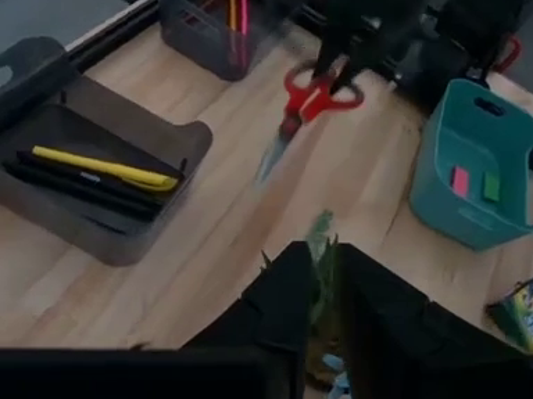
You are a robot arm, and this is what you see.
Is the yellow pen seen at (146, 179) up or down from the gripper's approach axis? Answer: Shift down.
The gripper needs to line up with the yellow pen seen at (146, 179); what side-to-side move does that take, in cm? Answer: Roughly 15 cm to the left.
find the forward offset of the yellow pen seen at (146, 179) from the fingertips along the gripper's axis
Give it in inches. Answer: Approx. 12 in.
